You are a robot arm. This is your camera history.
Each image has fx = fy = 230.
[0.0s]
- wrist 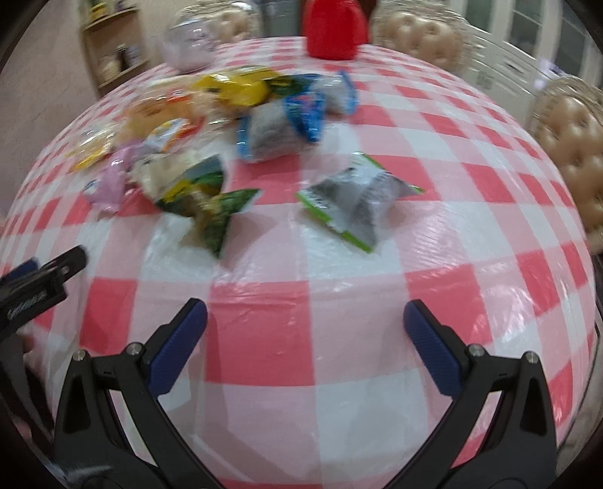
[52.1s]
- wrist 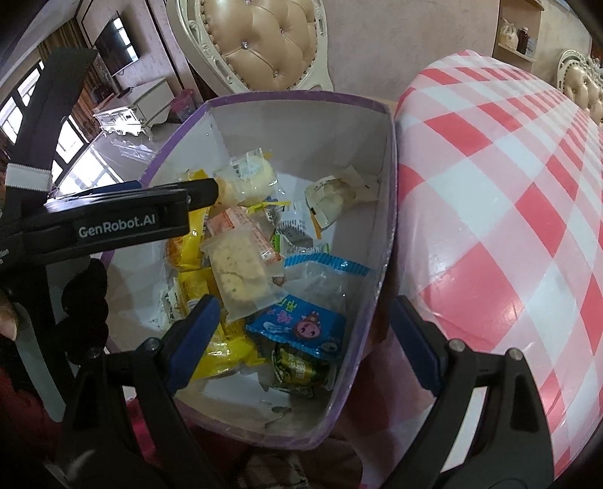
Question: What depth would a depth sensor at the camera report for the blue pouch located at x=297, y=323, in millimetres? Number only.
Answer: 160

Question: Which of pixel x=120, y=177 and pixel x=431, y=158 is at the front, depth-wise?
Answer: pixel x=431, y=158

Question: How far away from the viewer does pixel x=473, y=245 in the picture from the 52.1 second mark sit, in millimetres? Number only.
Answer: 109

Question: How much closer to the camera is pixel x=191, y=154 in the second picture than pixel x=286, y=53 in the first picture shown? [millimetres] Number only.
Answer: 203

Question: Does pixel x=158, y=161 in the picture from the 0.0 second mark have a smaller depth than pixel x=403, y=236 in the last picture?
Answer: nope

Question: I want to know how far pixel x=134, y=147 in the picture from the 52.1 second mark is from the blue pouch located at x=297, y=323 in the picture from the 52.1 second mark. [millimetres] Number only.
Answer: 2419

